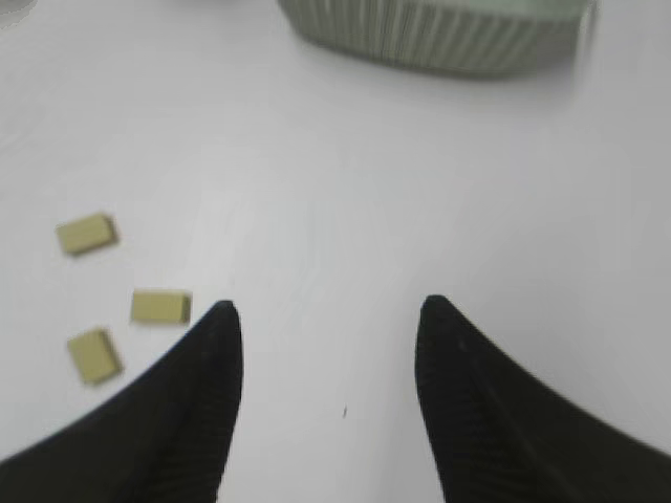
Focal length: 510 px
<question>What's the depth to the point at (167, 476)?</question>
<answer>2.6 in</answer>
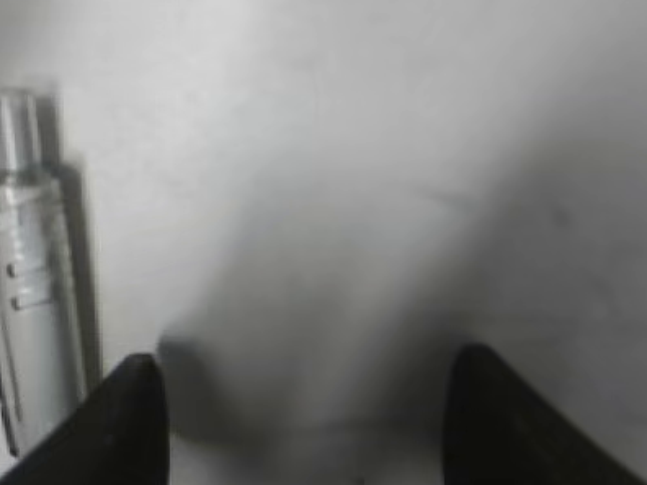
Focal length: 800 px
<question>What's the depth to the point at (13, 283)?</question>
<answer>4.4 in</answer>
